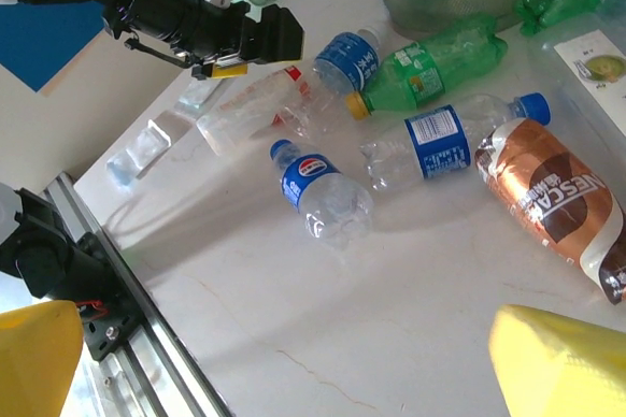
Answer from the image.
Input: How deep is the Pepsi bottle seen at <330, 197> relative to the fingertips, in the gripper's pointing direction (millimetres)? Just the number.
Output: 246
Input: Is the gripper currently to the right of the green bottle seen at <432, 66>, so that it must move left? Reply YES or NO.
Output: NO
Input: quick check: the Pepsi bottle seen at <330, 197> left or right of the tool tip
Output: right
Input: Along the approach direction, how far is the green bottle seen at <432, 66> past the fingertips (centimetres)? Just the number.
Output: 33.8
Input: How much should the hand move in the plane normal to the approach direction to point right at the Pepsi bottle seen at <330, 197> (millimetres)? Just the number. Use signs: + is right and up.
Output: (40, -109)
